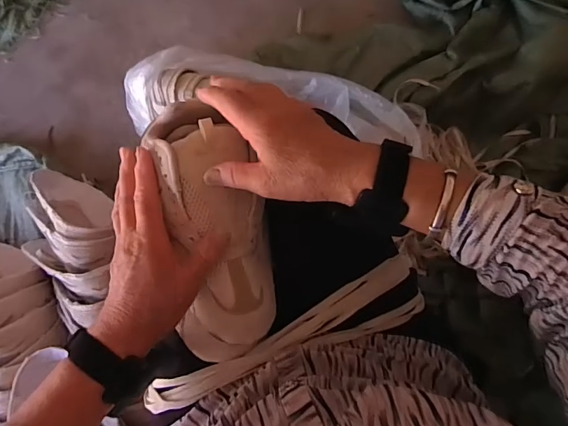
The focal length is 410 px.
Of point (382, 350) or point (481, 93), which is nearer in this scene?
point (382, 350)

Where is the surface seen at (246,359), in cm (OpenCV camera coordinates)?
(-3.6, 14.1, 39.8)

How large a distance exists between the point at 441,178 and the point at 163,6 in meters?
0.808

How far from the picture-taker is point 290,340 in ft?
1.320

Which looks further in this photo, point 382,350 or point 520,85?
point 520,85

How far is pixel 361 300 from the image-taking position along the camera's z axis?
40.9cm

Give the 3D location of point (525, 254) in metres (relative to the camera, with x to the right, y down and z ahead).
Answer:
(0.161, 0.028, 0.276)

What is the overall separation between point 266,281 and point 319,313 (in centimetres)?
6.2

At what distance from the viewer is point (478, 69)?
792mm

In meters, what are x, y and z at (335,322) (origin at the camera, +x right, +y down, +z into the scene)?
(0.050, 0.107, 0.404)

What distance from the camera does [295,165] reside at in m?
0.310

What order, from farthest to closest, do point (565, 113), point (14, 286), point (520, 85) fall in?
point (565, 113), point (520, 85), point (14, 286)

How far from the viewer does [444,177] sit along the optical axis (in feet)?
0.979

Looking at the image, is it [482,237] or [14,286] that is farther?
[14,286]

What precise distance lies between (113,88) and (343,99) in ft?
1.643

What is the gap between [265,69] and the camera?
74.1cm

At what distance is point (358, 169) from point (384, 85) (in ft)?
1.922

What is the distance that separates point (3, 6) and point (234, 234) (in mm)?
853

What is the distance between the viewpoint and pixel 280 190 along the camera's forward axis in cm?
31.8

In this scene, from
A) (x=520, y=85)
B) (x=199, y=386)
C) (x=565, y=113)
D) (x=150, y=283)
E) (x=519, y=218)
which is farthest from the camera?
(x=565, y=113)

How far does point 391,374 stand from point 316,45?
2.237 ft

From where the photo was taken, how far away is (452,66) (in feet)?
2.639

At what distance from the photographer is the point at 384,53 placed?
839 millimetres
